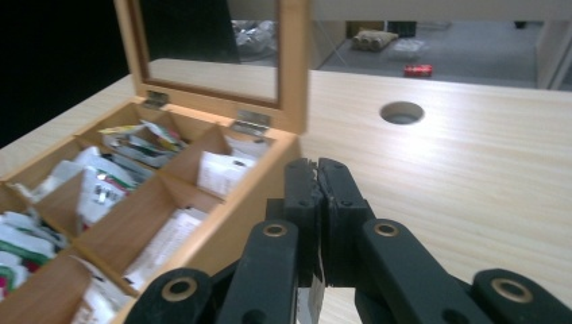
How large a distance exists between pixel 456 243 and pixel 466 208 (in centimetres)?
3.7

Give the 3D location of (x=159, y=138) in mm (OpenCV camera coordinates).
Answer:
(-122, -23, 283)

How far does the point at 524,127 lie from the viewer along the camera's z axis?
0.977ft

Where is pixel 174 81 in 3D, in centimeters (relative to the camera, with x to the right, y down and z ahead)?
(-11.6, -8.4, 30.7)

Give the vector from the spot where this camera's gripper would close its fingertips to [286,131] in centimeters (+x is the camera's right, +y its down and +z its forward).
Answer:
(-0.8, -3.1, 12.4)

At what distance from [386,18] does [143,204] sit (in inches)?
60.21

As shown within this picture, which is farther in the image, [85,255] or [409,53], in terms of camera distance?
[409,53]

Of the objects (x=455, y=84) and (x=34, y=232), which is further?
(x=455, y=84)

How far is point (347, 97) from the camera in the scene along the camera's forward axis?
0.394m

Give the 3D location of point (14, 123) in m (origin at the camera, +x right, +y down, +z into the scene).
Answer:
(-0.692, -0.098, 0.743)

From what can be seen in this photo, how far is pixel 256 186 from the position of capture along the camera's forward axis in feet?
0.660

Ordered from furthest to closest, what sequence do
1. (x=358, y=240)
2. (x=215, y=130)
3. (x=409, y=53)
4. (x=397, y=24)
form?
(x=397, y=24), (x=409, y=53), (x=215, y=130), (x=358, y=240)

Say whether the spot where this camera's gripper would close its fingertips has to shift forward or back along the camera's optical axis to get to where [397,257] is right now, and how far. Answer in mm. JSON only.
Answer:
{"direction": "back", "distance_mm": 53}

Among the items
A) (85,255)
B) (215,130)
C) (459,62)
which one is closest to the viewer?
(85,255)

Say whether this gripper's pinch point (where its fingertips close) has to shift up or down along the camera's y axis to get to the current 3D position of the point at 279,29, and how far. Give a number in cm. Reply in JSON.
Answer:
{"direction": "up", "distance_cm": 10.1}

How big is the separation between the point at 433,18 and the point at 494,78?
43.9 centimetres

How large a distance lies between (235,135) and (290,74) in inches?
2.87

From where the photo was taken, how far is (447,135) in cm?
30.8

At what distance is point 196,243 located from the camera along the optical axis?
0.170m

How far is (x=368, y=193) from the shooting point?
269mm

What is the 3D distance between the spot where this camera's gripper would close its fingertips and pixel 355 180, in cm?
18.2

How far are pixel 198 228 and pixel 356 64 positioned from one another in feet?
5.783

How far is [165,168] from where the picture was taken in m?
0.228

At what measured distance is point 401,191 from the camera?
265mm

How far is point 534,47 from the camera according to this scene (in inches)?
61.94

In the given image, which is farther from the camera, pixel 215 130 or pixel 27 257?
pixel 215 130

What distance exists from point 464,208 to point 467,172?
4.4 centimetres
